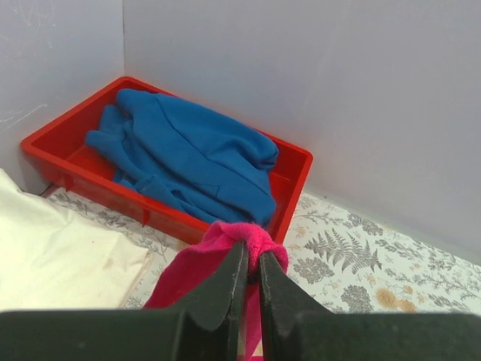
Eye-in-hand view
- Would turning the camera right reduce the error in centring the red rectangular plastic tray near (57, 150)?
- no
- Starting from the middle of the photo, should the arm slide right or left to touch the red rectangular plastic tray near (57, 150)?
- left
